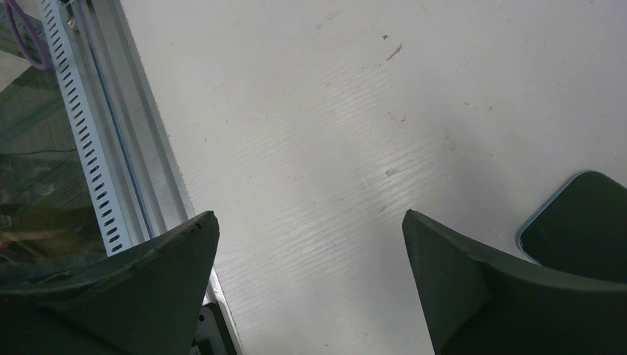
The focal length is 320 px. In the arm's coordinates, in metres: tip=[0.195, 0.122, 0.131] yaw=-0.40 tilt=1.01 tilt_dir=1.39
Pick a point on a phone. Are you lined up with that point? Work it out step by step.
Phone: pixel (573, 234)
Spot straight below the gripper: (362, 214)
Offset right in the image ≈ 0.146 m
Offset up in the image ≈ -0.013 m
Image right, in the arm's axes = (cos(yaw), sin(yaw)) = (cos(-0.40), sin(-0.40)) = (0.921, -0.389)
Image up, in the arm's axes = (-sin(yaw), cos(yaw)) = (0.389, 0.921)
Move = offset right * image right + offset up * image up = 0.146 * (0.921, -0.389) + (-0.013) * (0.389, 0.921) = (0.129, -0.069) m
Target = tip + move = (0.195, 0.122) + (0.129, -0.069) = (0.324, 0.053) m
Length of the move = sqrt(0.129^2 + (-0.069)^2) = 0.146 m
Lined up (within 0.02 m)? 0.146 >= 0.02, so no
